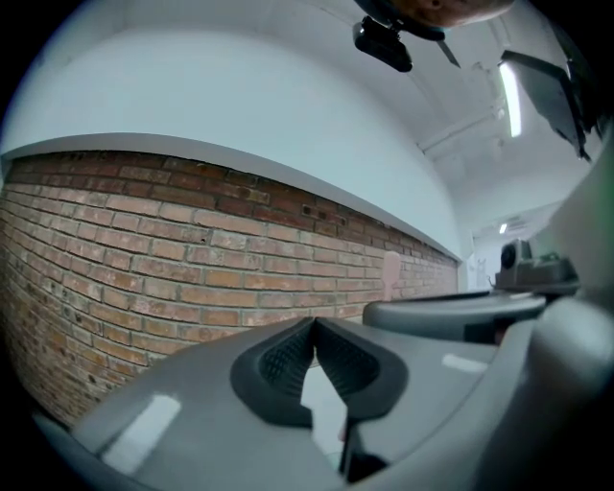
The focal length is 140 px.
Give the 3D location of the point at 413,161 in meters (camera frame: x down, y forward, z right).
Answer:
(-0.778, 1.069, 0.974)

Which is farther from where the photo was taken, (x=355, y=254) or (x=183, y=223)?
(x=355, y=254)

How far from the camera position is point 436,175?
62.70 inches

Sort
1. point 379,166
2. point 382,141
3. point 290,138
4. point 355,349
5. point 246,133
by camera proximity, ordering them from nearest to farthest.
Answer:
point 355,349, point 246,133, point 290,138, point 379,166, point 382,141

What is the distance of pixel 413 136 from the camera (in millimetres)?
1414

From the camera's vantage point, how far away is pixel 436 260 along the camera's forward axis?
1241mm

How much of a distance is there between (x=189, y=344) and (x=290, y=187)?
62.6 centimetres

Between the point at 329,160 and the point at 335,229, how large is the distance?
10.94 inches

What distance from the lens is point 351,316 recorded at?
1.896 ft

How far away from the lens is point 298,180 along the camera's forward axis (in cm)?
46.0

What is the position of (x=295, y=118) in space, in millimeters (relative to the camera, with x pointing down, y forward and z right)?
(-476, 442, -51)

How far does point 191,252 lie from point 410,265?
119.8 centimetres

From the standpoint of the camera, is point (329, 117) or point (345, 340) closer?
point (345, 340)

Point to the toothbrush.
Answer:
[392,273]

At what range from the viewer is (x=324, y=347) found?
0.297 feet

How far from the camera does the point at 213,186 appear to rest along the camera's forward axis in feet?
1.324

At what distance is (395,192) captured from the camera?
27.82 inches

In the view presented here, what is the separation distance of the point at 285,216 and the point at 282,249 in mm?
123
